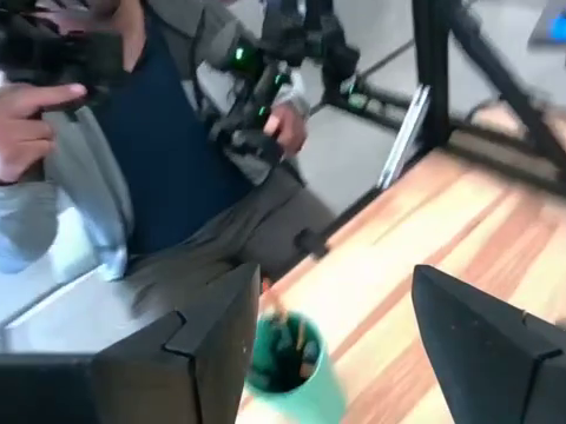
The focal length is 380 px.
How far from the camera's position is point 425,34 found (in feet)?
1.524

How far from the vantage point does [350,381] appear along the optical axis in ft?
1.340

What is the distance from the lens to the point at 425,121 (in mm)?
555

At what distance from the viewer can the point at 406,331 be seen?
0.426 meters

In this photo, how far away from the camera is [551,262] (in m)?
0.426

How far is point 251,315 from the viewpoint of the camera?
0.094 metres

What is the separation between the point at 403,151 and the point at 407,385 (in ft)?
1.063

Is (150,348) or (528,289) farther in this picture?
(528,289)

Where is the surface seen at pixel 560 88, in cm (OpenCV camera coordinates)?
(45.1, -20.0, 59.8)

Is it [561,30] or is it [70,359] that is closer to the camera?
[70,359]

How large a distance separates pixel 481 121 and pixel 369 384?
0.453 m

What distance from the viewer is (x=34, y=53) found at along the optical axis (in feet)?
1.038

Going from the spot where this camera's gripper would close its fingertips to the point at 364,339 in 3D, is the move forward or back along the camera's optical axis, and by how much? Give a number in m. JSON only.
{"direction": "forward", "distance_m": 0.327}

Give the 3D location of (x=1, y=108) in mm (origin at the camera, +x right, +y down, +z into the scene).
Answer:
(-234, -86, 329)

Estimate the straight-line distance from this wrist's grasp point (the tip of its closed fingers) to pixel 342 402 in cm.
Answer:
32.0

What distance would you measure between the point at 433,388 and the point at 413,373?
23mm

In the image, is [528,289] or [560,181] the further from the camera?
[560,181]

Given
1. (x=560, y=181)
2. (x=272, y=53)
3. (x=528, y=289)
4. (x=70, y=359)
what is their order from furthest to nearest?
1. (x=272, y=53)
2. (x=560, y=181)
3. (x=528, y=289)
4. (x=70, y=359)

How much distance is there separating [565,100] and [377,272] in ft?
1.391

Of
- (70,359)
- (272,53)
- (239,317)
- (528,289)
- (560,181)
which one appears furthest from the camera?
(272,53)

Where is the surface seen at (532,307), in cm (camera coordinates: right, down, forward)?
(27.0, 10.4, 39.9)

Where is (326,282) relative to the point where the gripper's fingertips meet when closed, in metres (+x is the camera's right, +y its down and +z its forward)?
(0.042, 0.074, 0.397)

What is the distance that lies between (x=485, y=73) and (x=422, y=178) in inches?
7.09

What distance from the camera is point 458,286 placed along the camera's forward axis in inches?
3.41

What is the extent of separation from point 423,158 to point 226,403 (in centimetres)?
59.3

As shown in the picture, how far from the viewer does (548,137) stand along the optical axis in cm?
43.2

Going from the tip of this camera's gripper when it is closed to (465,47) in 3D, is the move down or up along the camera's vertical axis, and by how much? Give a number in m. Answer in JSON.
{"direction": "up", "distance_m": 0.213}
